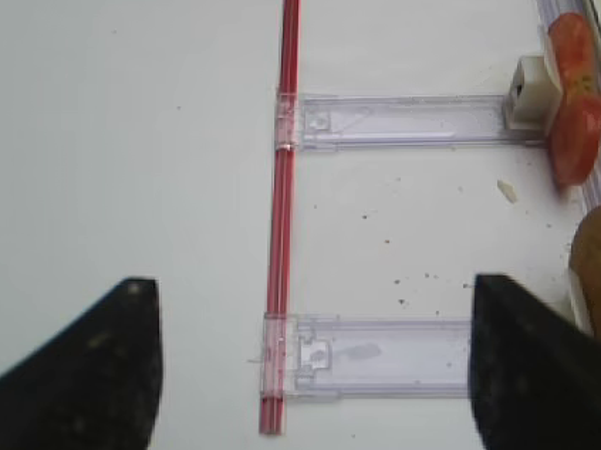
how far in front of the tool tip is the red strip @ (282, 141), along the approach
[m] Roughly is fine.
0.28 m

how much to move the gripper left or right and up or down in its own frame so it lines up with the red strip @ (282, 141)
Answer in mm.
15 mm left and 63 mm down

